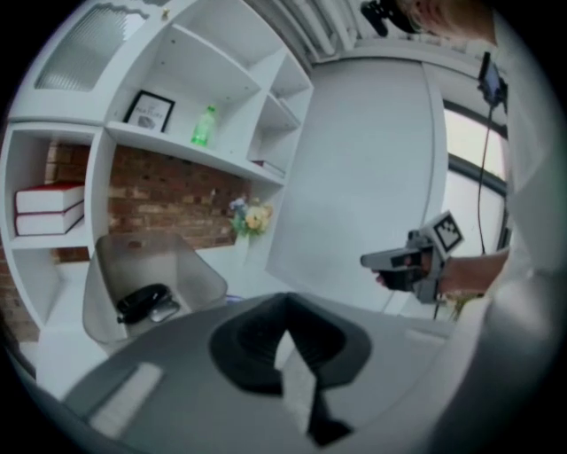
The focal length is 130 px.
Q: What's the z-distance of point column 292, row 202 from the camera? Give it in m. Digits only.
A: 1.037
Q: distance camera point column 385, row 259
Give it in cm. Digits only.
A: 19.4
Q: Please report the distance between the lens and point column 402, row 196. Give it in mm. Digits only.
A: 638
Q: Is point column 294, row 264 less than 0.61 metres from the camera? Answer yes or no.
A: No.
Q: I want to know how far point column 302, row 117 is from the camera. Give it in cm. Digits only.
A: 59.5
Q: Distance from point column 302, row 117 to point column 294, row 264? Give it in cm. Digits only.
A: 99.3
